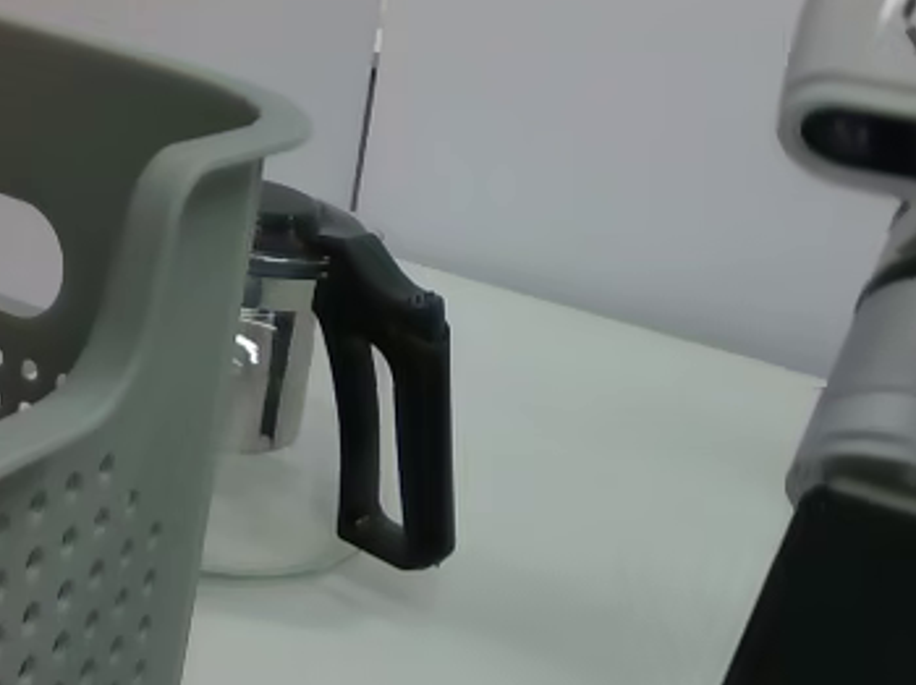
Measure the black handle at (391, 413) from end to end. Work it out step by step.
Real size ≈ 10.9 cm
Edge pixels: (373, 237), (408, 569)
Size in the image = √((408 - 373)² + (569 - 237)²) = 334 px
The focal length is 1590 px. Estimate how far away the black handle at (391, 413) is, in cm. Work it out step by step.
Distance = focal length × real size / size in the image = 1590 × 10.9 / 334 = 51.9 cm
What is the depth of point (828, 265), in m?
0.867
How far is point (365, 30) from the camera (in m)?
0.891
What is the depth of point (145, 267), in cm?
25.1
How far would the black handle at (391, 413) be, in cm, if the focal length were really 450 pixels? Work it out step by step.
Distance = focal length × real size / size in the image = 450 × 10.9 / 334 = 14.7 cm
